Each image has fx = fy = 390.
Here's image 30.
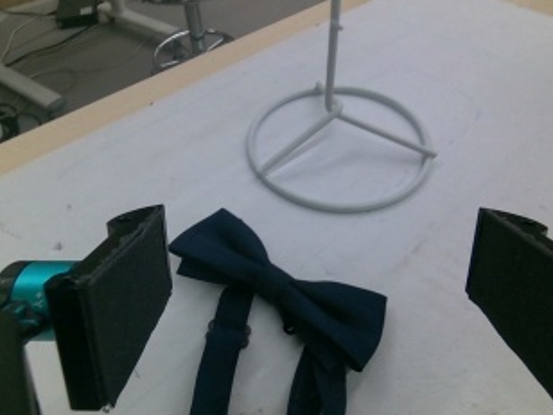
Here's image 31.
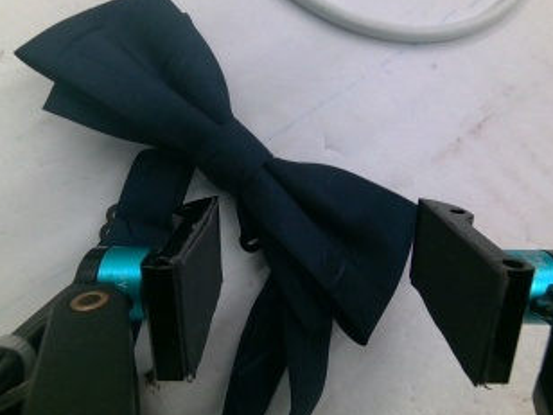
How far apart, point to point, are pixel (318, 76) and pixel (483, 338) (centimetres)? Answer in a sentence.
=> The distance from pixel (318, 76) to pixel (483, 338) is 9.9 centimetres.
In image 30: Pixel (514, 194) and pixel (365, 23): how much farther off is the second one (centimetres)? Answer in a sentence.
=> Taking pixel (514, 194) as the reference, pixel (365, 23) is farther away by 15.8 centimetres.
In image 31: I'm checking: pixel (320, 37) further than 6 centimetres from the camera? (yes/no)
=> Yes
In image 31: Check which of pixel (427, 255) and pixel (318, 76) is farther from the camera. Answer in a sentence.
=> Comparing pixel (427, 255) with pixel (318, 76), the object at greater depth is pixel (318, 76).
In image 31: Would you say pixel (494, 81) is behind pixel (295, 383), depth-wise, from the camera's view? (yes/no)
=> Yes
